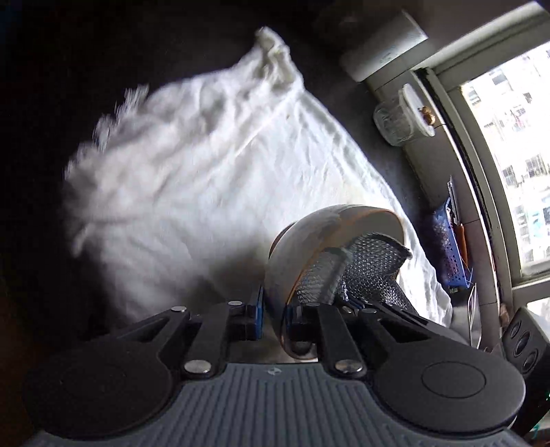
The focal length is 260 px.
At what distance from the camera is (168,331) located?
0.240 ft

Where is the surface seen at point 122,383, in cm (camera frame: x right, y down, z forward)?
(-3.7, 3.8, 4.7)

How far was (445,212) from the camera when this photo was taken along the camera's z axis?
367 millimetres

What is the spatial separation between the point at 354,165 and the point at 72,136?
0.307 m

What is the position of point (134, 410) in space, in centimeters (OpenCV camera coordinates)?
(-3.1, 4.0, 4.0)

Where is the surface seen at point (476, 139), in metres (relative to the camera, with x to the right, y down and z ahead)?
(0.453, -0.202, 0.415)

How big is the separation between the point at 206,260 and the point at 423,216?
0.418 meters

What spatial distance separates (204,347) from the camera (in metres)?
0.068

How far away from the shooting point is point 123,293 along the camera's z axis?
0.138 meters

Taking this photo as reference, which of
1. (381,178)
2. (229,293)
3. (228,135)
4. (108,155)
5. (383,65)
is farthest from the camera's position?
(383,65)

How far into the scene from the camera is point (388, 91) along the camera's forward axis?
0.438 m

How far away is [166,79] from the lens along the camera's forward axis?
18.9 centimetres

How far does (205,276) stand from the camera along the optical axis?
170 mm

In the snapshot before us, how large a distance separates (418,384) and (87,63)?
0.948 ft

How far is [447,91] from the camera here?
0.420 m

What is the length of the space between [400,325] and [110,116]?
219mm

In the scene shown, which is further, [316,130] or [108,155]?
[316,130]

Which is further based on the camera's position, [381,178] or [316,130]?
[381,178]

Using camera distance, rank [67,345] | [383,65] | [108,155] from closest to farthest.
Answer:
[67,345] < [108,155] < [383,65]

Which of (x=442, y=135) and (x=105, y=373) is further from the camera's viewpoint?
(x=442, y=135)

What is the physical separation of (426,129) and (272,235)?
1.125ft

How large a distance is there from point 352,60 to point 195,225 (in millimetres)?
444

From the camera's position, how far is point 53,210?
0.400ft
